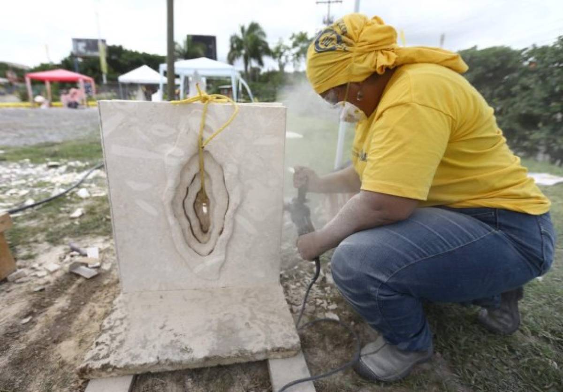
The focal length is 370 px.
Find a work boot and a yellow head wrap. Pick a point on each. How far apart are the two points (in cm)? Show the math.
Work boot: at (388, 361), depth ≈ 98.9 cm
Yellow head wrap: at (365, 53), depth ≈ 90.4 cm
Gap across the image ≈ 78.7 cm
Depth gap = 98.9 - 90.4 = 8.5 cm
Distance = √(gap across the image² + depth gap²) = √(78.7² + 8.5²) = 79.2 cm
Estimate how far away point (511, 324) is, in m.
1.093
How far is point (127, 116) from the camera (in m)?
1.046
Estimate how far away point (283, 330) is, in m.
1.083
